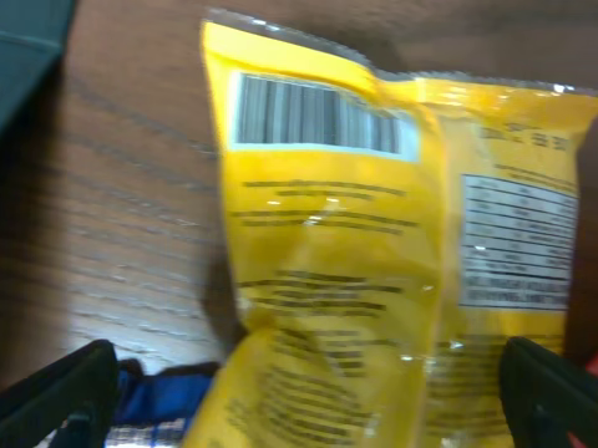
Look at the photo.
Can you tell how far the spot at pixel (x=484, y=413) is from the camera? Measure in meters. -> I'd estimate 0.093 meters.
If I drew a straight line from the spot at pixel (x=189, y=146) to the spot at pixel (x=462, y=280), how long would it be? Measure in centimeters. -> It comes to 9.1 centimeters.
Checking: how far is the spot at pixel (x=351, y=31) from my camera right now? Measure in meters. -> I'd estimate 0.132 meters.
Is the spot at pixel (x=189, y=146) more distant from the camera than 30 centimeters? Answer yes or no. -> no
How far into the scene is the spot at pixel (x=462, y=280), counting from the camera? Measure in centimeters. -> Maybe 9.1 centimeters.
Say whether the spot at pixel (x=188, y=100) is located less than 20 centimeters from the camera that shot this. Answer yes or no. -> yes
